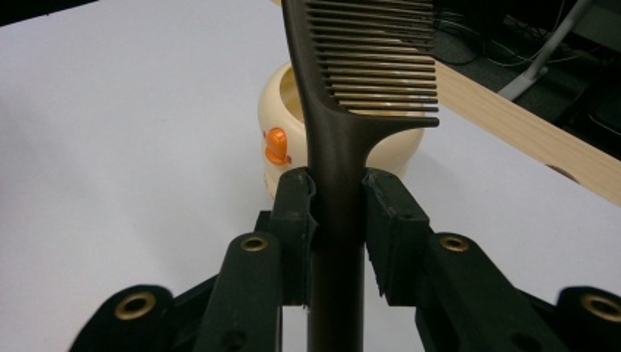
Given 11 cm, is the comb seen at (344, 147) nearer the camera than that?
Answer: Yes
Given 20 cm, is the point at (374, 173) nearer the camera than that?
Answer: Yes
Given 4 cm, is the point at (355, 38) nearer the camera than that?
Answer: No
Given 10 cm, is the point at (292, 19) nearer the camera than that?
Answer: Yes
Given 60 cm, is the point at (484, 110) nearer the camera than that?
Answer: Yes
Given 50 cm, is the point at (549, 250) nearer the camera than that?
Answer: Yes
